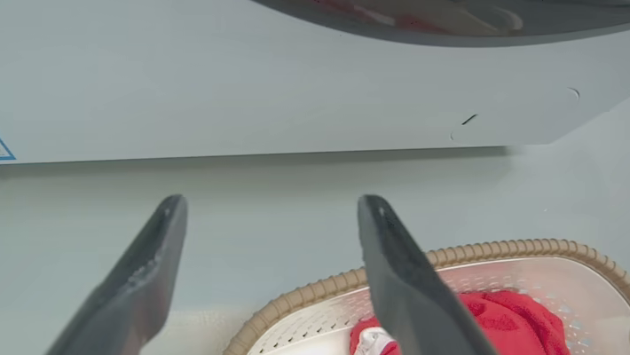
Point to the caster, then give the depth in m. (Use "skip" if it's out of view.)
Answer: skip
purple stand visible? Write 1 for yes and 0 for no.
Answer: 0
Pixel [435, 344] and pixel [519, 277]: distance? A rough figure will do.
Answer: My estimate is 0.27m.
Can you see the basket? Write 1 for yes and 0 for no.
Answer: 1
